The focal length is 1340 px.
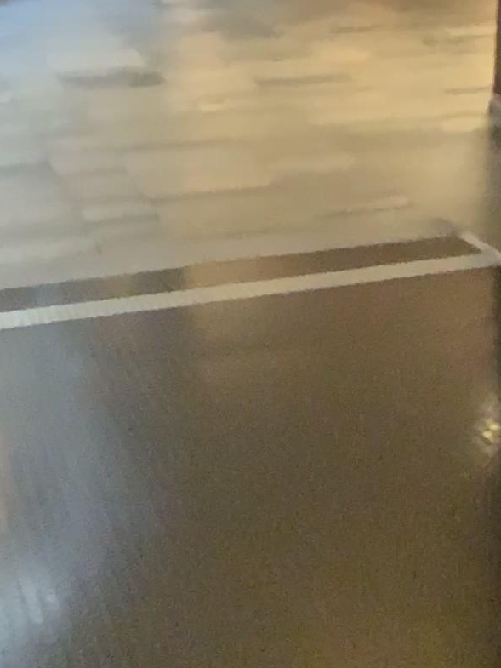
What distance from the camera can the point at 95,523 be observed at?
305cm

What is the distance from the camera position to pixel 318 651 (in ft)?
8.37

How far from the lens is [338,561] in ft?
9.37

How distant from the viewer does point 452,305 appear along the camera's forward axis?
434 centimetres

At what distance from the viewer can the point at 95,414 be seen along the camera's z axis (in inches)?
142

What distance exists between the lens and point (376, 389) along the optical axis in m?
3.71

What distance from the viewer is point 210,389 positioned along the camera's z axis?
3.76 m
